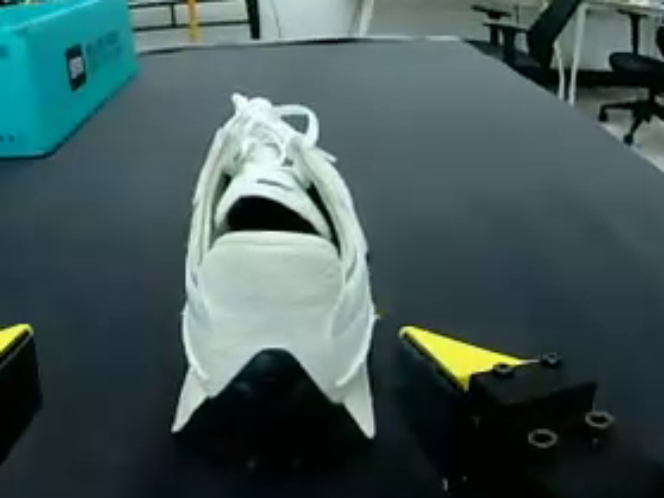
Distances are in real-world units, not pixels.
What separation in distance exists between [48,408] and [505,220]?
0.353 meters

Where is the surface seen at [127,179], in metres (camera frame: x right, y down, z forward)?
(-0.196, -0.063, 0.451)

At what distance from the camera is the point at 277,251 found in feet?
0.592

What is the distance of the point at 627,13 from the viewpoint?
2.660 metres

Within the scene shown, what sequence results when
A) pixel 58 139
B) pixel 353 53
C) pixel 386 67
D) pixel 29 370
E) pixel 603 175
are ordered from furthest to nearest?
pixel 353 53 → pixel 386 67 → pixel 58 139 → pixel 603 175 → pixel 29 370

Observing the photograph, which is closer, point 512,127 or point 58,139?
point 58,139

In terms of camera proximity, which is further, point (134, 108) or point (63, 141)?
point (134, 108)

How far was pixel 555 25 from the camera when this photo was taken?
6.823ft

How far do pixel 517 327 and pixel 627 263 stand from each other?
0.422ft

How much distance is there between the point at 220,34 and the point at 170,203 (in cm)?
303.3

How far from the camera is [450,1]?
2.931m

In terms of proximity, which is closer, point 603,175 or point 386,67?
point 603,175

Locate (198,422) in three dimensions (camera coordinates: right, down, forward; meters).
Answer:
(-0.059, 0.085, 0.225)

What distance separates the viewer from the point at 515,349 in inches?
11.04

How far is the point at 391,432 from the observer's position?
0.236 meters

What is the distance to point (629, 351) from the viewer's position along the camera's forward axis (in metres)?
0.271

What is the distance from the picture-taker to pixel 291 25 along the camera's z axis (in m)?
3.039

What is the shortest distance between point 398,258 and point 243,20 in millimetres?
3102

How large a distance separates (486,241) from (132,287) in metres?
0.259

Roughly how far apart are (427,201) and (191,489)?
30.5 cm

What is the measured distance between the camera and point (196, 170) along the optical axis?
0.474 m

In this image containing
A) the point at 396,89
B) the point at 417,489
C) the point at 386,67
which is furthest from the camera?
the point at 386,67

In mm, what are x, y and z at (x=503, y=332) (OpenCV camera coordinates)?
(106, 54, 294)
